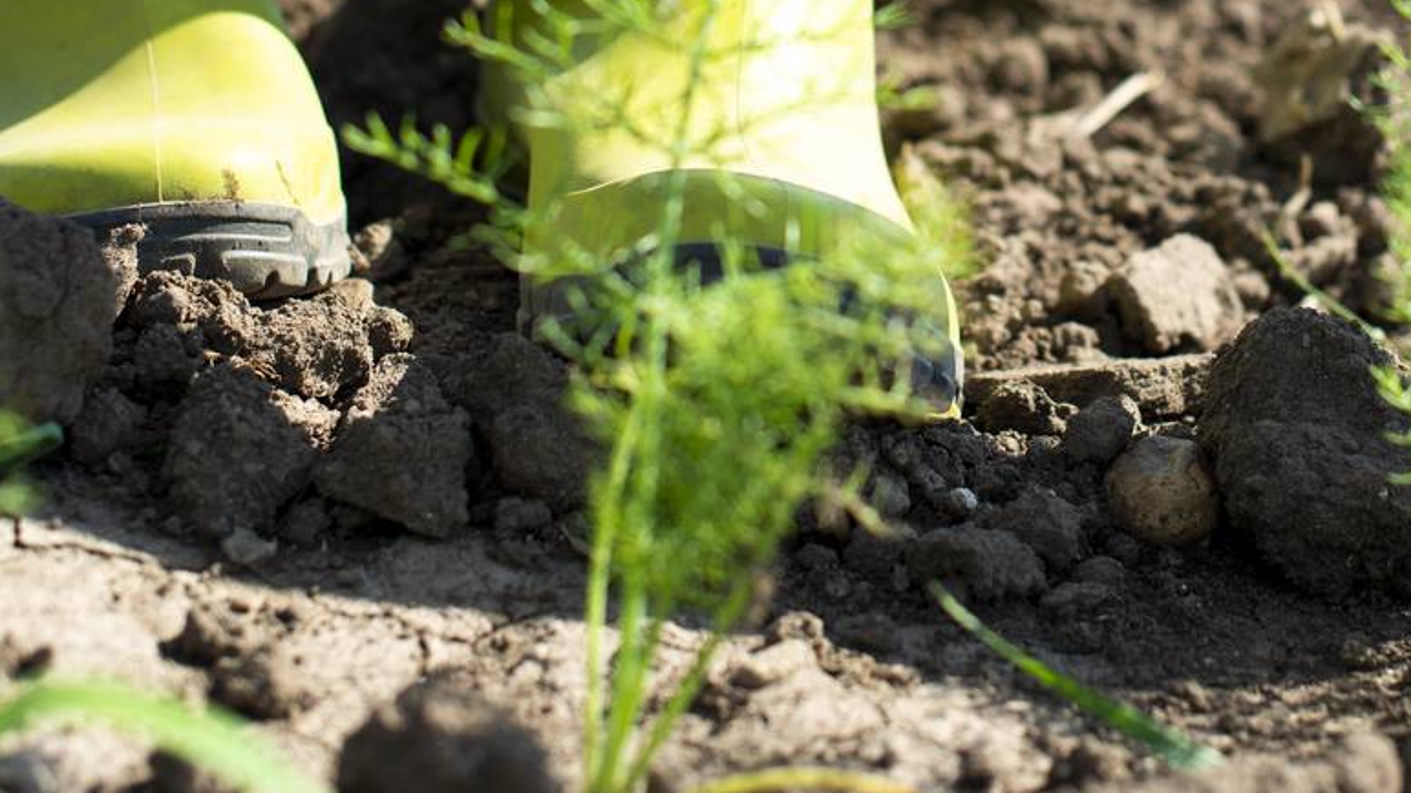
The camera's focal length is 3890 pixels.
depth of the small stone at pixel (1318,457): 939 millimetres.
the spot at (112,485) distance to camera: 924 millimetres.
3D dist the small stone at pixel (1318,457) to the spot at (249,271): 277 millimetres.
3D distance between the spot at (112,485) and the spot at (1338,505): 293 millimetres.
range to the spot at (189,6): 1042 millimetres.
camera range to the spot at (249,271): 993 millimetres.
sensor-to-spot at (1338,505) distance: 933 millimetres.
